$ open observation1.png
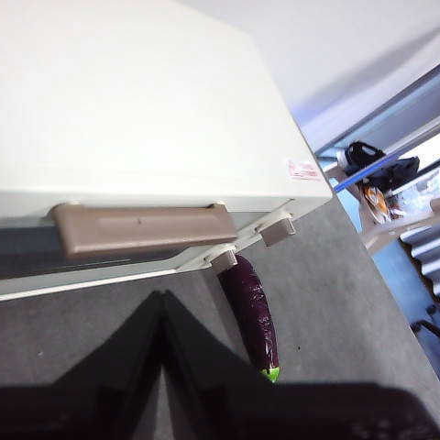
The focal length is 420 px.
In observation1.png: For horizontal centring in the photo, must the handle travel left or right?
right
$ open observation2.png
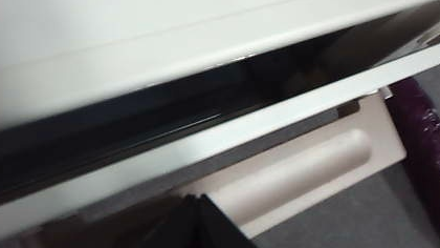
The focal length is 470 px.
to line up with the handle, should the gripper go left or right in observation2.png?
right
